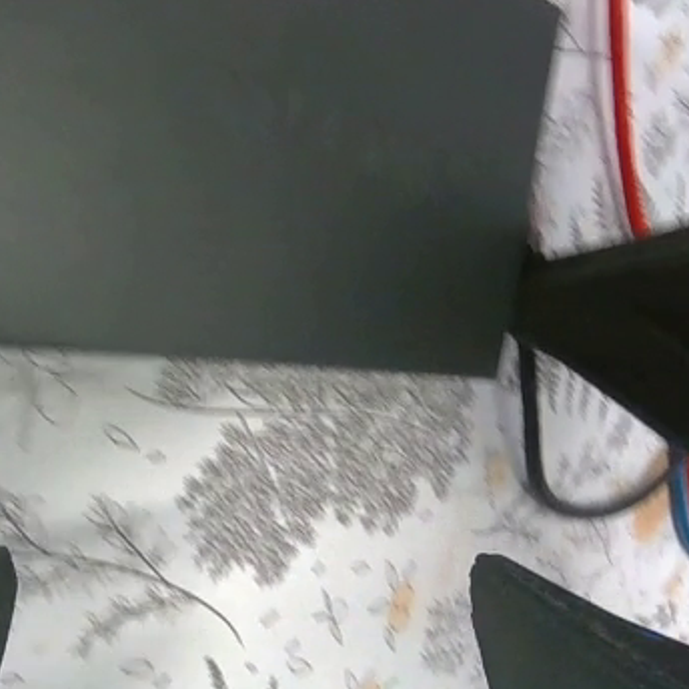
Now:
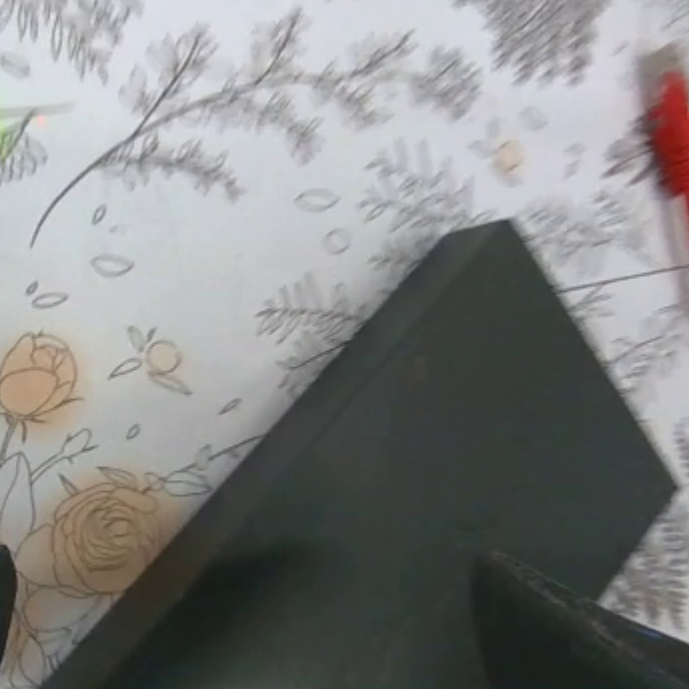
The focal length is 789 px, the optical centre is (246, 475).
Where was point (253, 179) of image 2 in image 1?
out of view
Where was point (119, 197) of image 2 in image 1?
out of view
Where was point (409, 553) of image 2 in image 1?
[395, 256]
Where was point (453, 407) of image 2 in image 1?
[445, 110]
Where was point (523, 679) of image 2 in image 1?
on the gripper
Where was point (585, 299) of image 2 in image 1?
hidden
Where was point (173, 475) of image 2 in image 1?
hidden
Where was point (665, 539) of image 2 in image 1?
hidden
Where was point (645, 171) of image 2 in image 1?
out of view
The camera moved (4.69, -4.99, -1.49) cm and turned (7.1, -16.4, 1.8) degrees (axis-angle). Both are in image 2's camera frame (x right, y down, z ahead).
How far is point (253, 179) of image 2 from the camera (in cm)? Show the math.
In image 1: out of view, so can't triangulate
Estimated depth ≈ 18.8 cm
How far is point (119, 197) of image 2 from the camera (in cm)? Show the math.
In image 1: out of view, so can't triangulate
Estimated depth ≈ 17.5 cm
